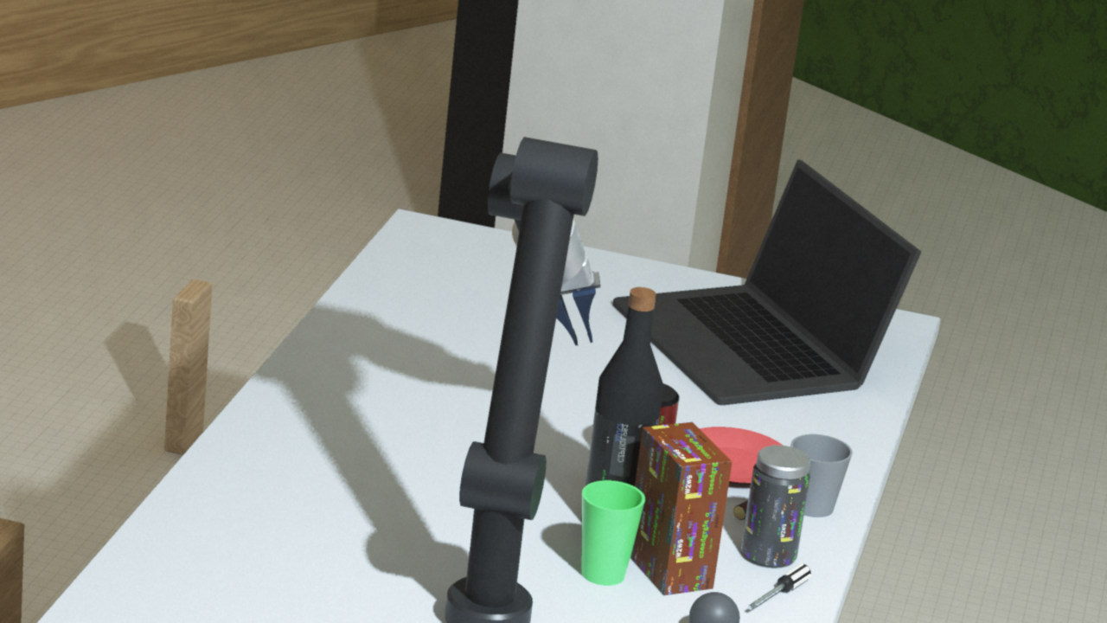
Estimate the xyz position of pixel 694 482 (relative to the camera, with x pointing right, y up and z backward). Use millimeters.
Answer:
(157, -191, -3226)

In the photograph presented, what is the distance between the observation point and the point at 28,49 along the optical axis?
6.78 metres

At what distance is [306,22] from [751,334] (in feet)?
11.91

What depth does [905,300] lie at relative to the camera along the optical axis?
6322 millimetres

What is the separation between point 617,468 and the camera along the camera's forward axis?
10.992 ft

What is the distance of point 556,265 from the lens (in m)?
3.06

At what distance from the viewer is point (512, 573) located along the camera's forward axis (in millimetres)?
3139

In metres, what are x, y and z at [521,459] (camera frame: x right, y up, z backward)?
(-0.035, -0.158, -3.086)

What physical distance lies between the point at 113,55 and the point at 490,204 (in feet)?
12.73

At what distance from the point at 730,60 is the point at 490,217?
1090 millimetres

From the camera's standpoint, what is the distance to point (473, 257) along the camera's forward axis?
4096 millimetres

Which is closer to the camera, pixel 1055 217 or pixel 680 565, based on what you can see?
pixel 680 565

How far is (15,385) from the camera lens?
18.047 feet

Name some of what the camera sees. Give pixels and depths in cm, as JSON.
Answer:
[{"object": "jar", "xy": [776, 506], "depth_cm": 332.5}, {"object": "box", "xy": [680, 507], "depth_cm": 323.3}]

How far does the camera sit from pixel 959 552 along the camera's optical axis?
5292mm

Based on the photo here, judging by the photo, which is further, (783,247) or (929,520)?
(929,520)

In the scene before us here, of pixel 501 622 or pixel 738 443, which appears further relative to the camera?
pixel 738 443

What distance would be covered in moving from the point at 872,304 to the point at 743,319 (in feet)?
0.70
